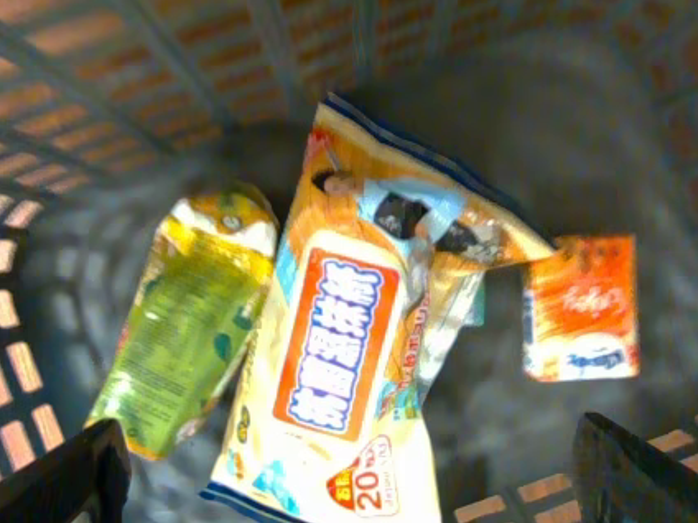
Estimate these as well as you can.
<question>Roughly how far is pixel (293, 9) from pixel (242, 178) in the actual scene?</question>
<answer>124 millimetres</answer>
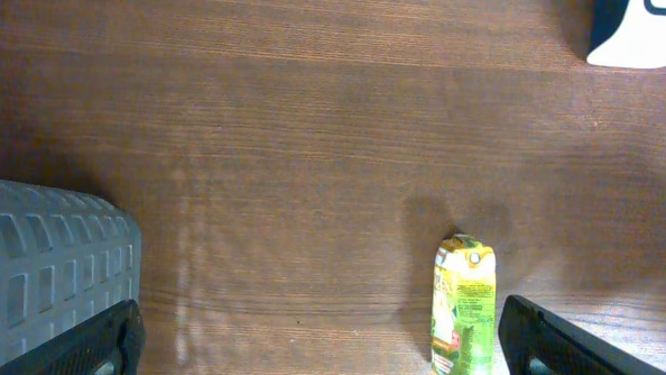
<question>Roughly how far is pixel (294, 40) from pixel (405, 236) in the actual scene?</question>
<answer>240 millimetres</answer>
